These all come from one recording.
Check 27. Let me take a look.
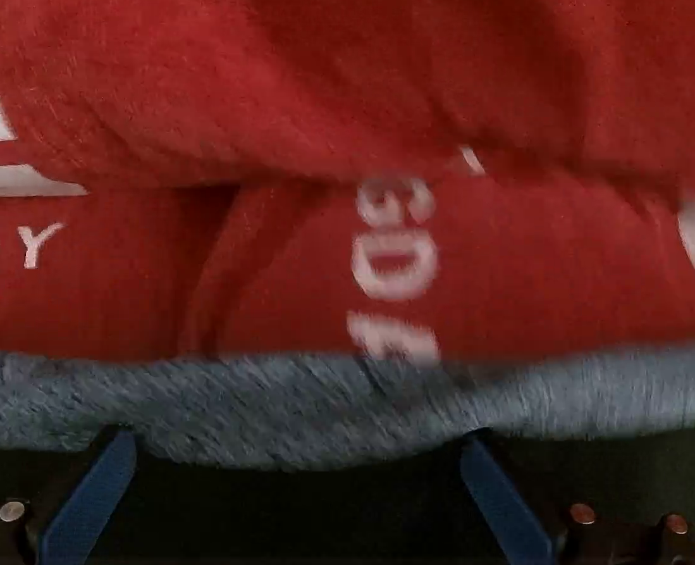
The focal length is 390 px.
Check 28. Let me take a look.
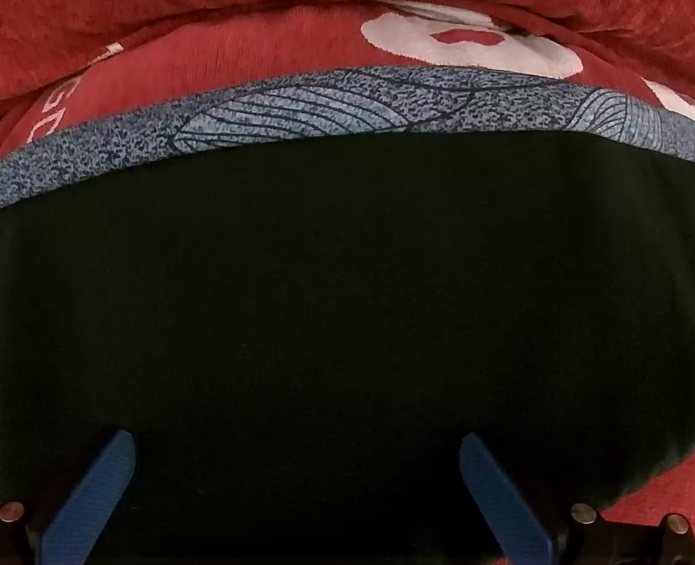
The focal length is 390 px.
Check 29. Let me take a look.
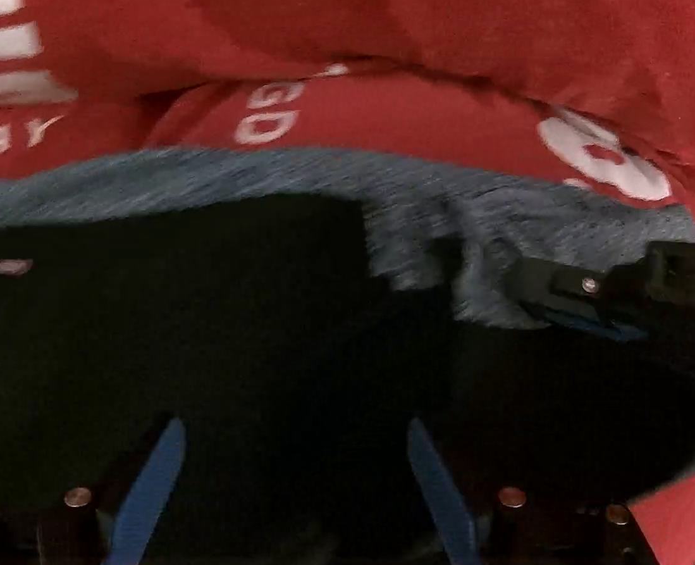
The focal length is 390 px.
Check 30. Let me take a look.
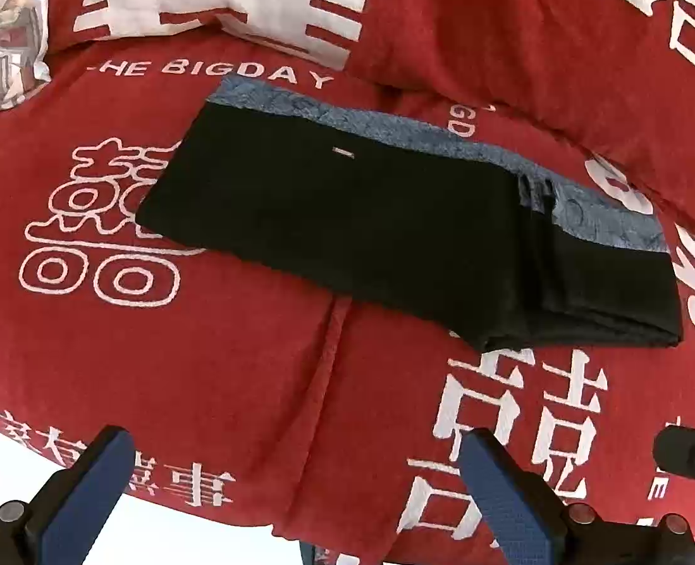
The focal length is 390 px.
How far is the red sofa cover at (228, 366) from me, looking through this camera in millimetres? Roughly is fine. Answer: That's 303mm.
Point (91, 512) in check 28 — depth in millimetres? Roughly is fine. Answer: Roughly 72mm.
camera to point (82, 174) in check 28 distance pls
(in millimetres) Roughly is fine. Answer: Depth: 132mm.
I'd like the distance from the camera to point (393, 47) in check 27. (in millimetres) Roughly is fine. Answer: That's 121mm.
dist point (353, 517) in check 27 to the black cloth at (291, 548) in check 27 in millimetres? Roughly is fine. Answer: Looks like 21mm.
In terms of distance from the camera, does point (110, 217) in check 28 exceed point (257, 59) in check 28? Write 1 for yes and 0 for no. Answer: 0
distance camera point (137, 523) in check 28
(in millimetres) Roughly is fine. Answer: Somewhere near 96mm.
